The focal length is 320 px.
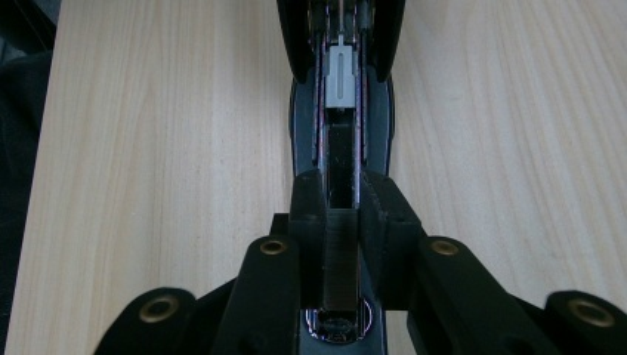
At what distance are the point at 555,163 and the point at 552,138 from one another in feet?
0.043

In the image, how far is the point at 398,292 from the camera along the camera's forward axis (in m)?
0.079

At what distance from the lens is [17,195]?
0.201m

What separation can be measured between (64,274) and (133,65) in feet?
0.409

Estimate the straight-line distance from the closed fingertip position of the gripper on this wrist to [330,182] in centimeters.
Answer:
1.3

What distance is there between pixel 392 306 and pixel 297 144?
95 mm

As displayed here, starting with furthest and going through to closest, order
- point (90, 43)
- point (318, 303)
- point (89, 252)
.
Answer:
point (90, 43)
point (89, 252)
point (318, 303)

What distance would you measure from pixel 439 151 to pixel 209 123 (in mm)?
125

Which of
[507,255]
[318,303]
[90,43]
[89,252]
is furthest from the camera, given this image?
[90,43]

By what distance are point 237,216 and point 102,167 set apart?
0.280 ft

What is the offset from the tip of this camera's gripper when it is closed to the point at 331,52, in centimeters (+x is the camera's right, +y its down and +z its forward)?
(-0.1, -6.2, 2.5)

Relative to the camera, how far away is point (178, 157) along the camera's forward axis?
17.7cm

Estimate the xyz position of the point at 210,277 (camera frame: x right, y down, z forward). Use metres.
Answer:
(-0.050, 0.049, 0.158)

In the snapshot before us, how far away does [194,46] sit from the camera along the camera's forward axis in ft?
0.639

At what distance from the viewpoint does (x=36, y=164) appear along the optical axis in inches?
7.30

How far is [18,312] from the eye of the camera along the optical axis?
0.163 meters

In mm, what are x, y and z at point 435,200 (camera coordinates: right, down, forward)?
(60, 11, 157)

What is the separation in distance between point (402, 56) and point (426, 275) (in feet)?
0.476

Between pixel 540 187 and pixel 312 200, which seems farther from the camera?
pixel 540 187

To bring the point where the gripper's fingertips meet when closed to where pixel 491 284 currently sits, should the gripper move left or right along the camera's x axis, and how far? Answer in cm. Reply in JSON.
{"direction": "right", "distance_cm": 2.5}

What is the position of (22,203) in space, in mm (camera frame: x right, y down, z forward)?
(-181, 16, 199)

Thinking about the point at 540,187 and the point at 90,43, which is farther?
the point at 90,43

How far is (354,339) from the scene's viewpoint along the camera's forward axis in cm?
11.5

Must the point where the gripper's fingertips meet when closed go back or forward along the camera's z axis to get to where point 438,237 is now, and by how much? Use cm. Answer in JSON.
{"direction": "back", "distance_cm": 3.6}

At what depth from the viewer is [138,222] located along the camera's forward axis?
0.555 ft

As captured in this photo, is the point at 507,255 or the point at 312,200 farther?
the point at 507,255

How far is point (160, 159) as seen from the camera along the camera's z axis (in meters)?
0.178
